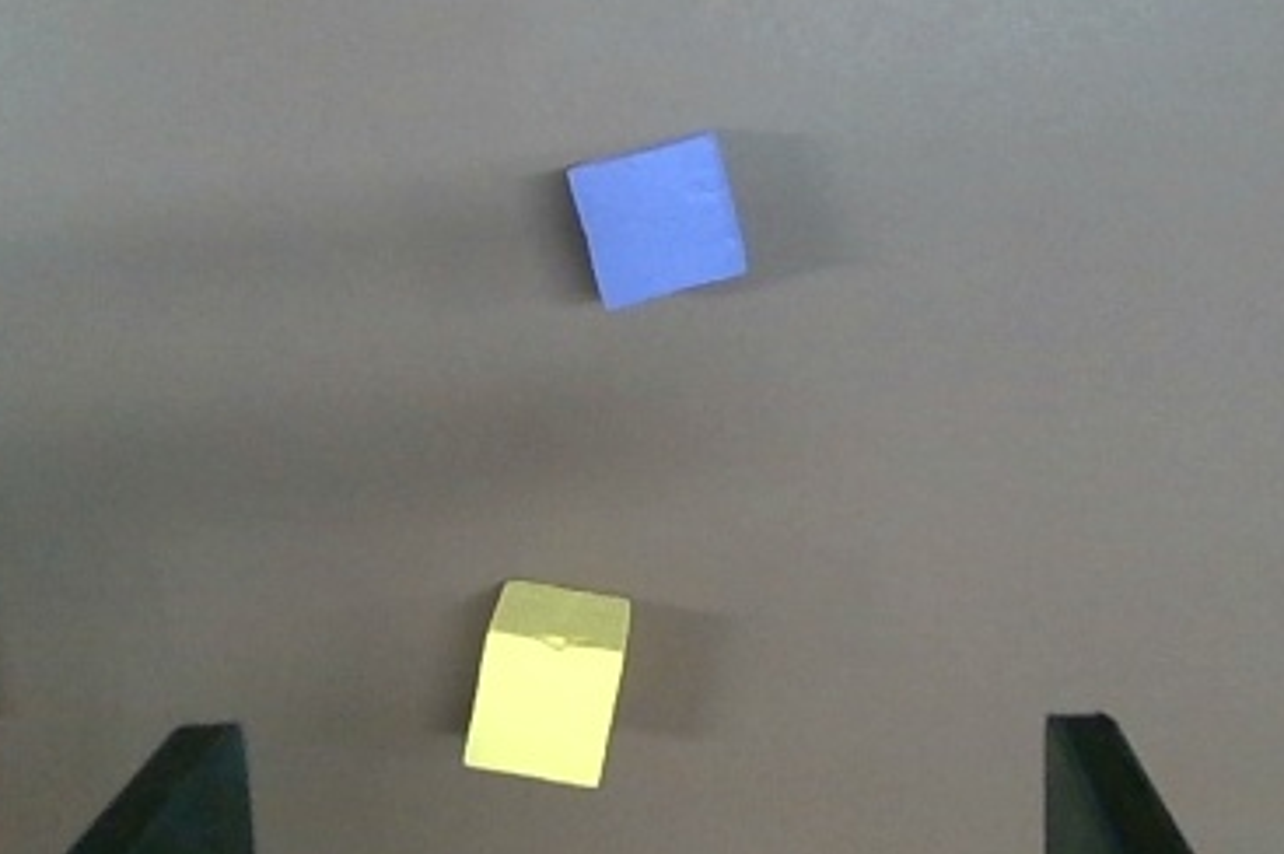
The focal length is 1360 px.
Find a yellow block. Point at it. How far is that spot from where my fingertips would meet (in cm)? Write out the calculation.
Where the fingertips would meet: at (650, 740), depth ≈ 16.4 cm
Yellow block: at (558, 642), depth ≈ 56.9 cm
Ahead = object depth − fingertip depth = 56.9 − 16.4 = 40.5 cm
Right of the fingertips ≈ -6.6 cm
Down from the fingertips ≈ 10.6 cm
Straight-line distance = √(ahead² + right² + down²) = √(40.5² + (-6.6)² + 10.6²) = 42.4 cm
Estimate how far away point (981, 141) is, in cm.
59.9
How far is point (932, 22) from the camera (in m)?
0.59
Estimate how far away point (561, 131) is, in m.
0.60
